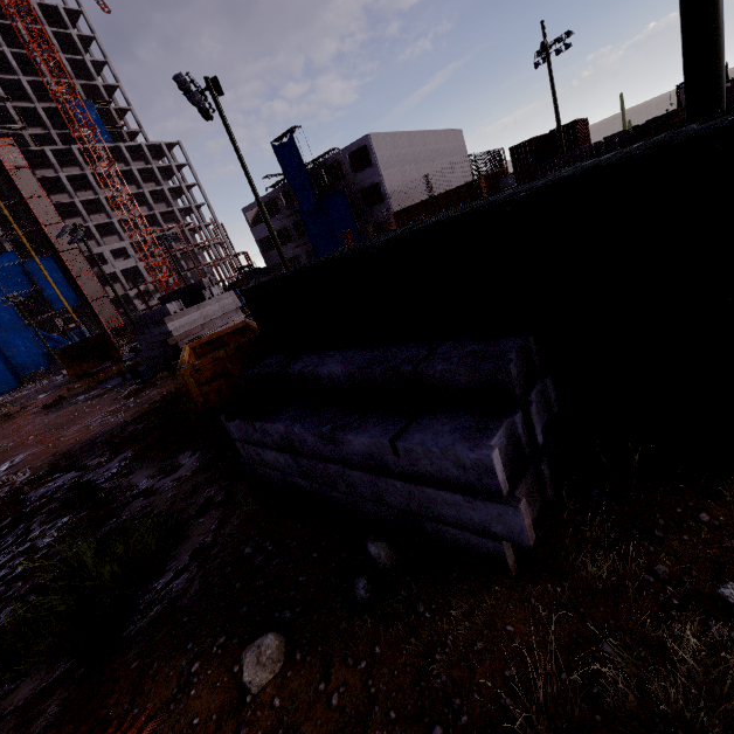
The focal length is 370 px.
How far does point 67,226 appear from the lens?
2917 centimetres

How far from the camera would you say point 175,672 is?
3.06 metres

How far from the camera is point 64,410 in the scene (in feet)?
57.3

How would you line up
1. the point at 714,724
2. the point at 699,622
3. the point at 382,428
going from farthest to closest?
the point at 382,428
the point at 699,622
the point at 714,724

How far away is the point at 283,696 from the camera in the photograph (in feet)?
8.76

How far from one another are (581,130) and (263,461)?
150ft

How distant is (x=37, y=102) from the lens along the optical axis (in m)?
65.5

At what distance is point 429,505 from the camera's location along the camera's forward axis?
10.3 ft

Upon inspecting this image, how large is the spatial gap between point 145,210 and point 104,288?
18.2 metres

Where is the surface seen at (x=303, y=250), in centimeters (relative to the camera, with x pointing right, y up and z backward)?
(-890, 1630, -5258)

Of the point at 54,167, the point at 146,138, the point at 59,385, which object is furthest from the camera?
the point at 146,138

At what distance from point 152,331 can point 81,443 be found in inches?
302

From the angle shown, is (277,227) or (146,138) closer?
(277,227)

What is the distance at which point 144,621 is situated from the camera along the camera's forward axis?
12.6 feet

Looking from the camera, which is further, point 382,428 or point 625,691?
point 382,428

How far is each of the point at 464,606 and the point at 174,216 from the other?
9231 cm

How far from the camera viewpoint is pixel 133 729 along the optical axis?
276 centimetres

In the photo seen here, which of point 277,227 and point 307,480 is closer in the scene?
point 307,480

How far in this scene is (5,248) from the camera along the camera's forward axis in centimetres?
5515

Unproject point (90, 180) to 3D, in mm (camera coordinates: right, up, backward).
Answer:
(-46907, 31650, -63772)

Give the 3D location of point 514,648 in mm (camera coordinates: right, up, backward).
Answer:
(979, -1859, -2460)

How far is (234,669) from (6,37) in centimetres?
10181

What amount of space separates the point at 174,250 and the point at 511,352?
80.0 m
